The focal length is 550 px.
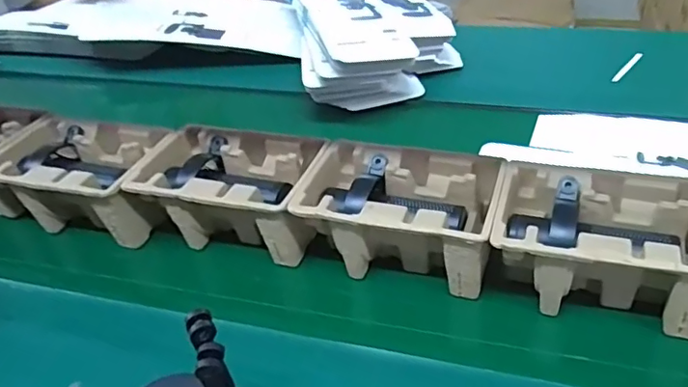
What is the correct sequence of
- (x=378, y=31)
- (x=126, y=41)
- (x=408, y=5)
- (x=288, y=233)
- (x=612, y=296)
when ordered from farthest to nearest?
(x=126, y=41) > (x=408, y=5) > (x=378, y=31) > (x=288, y=233) > (x=612, y=296)

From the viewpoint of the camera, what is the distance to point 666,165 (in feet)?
2.383

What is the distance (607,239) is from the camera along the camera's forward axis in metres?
0.509

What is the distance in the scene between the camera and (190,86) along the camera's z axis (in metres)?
1.433

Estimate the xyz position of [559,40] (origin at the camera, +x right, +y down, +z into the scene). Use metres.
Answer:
(0.436, -0.311, 1.056)

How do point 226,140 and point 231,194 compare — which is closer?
point 231,194

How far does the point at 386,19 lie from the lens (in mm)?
1038

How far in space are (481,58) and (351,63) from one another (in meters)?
0.296

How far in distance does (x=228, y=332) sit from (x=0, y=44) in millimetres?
1079

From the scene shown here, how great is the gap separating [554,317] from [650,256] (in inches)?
5.24

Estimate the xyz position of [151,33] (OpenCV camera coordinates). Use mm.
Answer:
(-432, -365, 1301)

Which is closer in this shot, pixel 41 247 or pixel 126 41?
pixel 41 247

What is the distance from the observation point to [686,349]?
534 mm

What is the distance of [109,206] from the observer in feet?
2.354

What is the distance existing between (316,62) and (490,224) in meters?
0.548

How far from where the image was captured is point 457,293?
607 mm

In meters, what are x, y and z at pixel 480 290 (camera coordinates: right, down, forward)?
(0.153, 0.109, 0.602)

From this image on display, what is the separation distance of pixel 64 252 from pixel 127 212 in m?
0.161

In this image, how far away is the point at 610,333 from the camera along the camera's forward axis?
1.822 ft

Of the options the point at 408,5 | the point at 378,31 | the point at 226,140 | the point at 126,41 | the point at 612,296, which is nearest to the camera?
the point at 612,296

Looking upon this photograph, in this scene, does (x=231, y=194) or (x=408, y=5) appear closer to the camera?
(x=231, y=194)

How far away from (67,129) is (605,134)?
797 millimetres

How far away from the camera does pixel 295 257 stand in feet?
2.258
